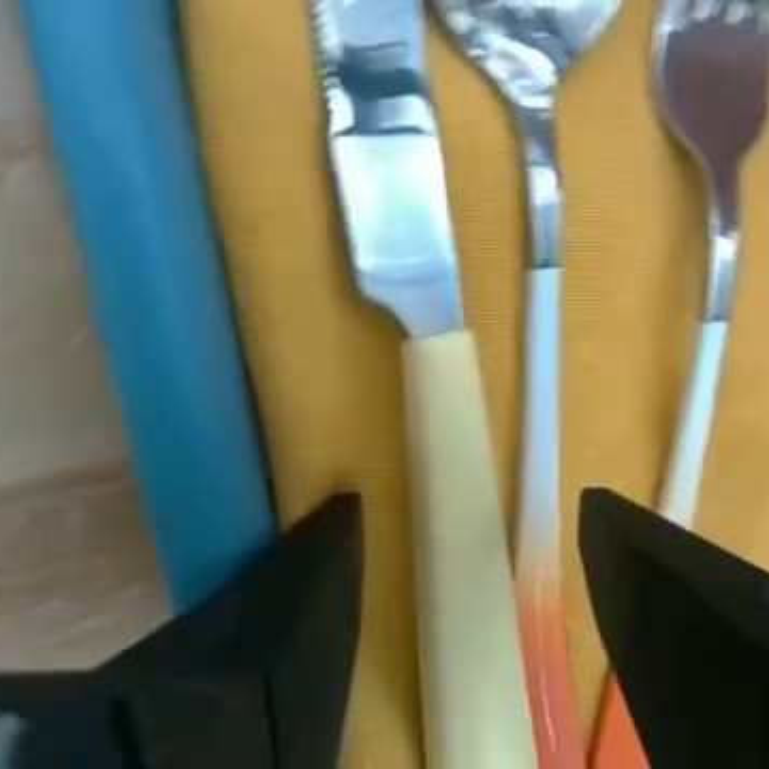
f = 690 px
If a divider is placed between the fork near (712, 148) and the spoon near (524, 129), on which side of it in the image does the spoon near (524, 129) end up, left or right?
left
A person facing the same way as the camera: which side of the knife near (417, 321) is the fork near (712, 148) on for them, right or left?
right
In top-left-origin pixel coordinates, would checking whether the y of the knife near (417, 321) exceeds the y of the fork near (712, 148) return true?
yes
